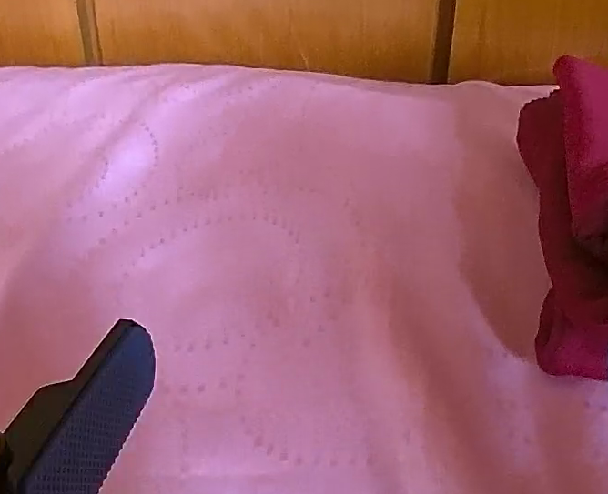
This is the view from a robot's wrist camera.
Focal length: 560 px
> If you measured straight from the surface at column 22, row 488 to the surface at column 474, row 223 with a ruler, what would you get (millimetres)? Tell me briefly.
That's roughly 304 mm.
> How much larger is the depth of the surface at column 328, row 337 than that of the surface at column 157, row 444 (millimetres)? Tell me briefly.
41 mm, approximately.
> I'm wondering how far the surface at column 328, row 337 is from the surface at column 150, row 167. Measure in millimetres. Tell me briefly.
About 194 mm, straight-line.
> Checking: how far is the surface at column 180, row 429 from my camera right now (millimetres)? Tell me briefly.
About 238 mm.
> Camera-to-surface at column 581, row 450 range (millimetres)? Tell me briefly.
Around 213 mm.
> Say which is nearer to the lens: the surface at column 474, row 223 or the surface at column 22, row 488. Use a full sentence.
It looks like the surface at column 22, row 488 is nearer.
